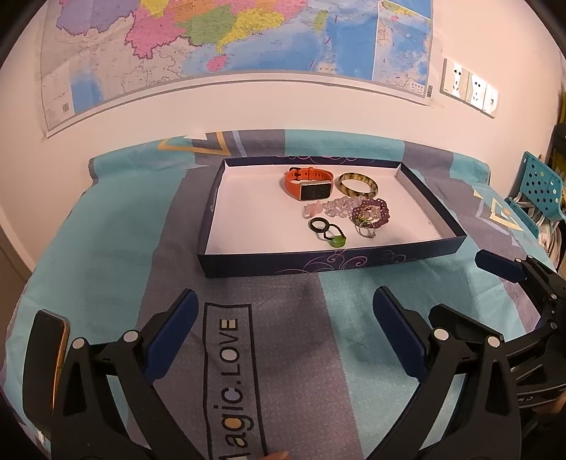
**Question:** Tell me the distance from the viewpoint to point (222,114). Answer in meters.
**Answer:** about 0.340m

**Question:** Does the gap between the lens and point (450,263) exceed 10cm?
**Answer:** yes

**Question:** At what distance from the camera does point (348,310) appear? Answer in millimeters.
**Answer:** about 170mm

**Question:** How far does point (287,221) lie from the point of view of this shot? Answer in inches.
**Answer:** about 9.7in

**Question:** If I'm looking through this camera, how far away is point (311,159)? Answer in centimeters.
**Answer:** about 31.6cm

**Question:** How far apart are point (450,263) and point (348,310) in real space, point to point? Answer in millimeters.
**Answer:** about 152mm

